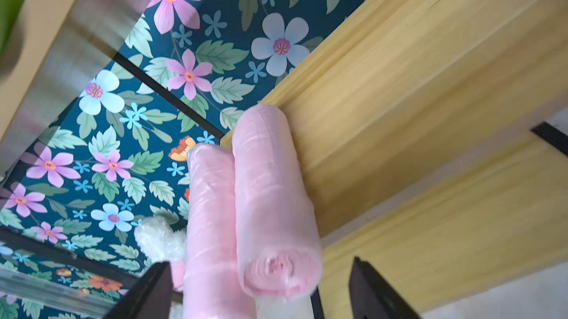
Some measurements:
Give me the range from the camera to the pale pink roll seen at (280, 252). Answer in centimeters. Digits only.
12.8

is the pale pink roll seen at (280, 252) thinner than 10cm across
Yes.

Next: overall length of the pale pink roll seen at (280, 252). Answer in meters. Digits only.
0.134

